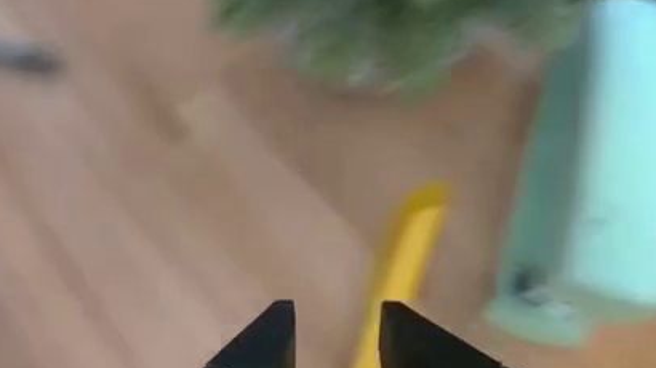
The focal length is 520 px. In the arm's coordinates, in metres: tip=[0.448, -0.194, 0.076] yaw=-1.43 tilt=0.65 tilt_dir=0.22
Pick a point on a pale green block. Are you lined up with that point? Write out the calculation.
Pale green block: pixel (594, 173)
Going straight down, the gripper lands at: (339, 346)
Error right in the image ~ 0.069 m
Error up in the image ~ 0.043 m
Image right, in the arm's axes = (cos(yaw), sin(yaw)) = (cos(-1.43), sin(-1.43)) = (0.140, -0.990)
Image up, in the arm's axes = (-sin(yaw), cos(yaw)) = (0.990, 0.140)
Move = error right * image right + error up * image up = 0.069 * (0.140, -0.990) + 0.043 * (0.990, 0.140) = (0.052, -0.062) m
New position = tip + move = (0.448, -0.194) + (0.052, -0.062) = (0.500, -0.256) m
Distance to move = sqrt(0.052**2 + (-0.062)**2) = 0.081 m
Lined up (within 0.02 m)? 0.081 >= 0.02, so no
